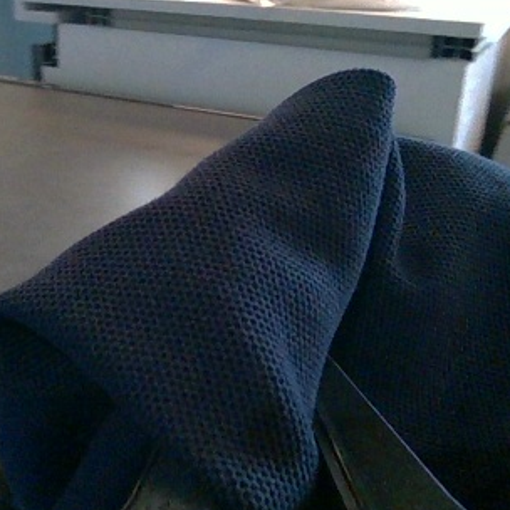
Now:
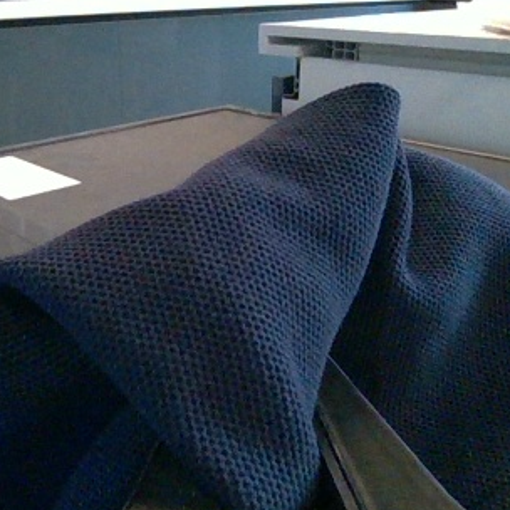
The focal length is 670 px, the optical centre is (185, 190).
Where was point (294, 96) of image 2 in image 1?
[54, 63]
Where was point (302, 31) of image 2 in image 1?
out of view
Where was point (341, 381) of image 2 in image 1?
on the gripper
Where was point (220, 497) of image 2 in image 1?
on the gripper
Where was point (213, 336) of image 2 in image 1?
on the gripper
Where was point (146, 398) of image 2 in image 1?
on the gripper
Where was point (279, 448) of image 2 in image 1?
on the gripper
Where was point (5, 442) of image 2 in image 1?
on the gripper
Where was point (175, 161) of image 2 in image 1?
out of view
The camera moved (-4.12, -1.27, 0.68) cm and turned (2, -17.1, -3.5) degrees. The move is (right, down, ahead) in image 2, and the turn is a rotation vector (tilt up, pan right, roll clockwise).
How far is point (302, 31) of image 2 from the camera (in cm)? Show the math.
Match in image 1: out of view, so can't triangulate
Depth ≈ 90.8 cm
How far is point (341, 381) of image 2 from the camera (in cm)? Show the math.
Match in image 1: it moves with the camera, so can't triangulate
Depth ≈ 7.9 cm
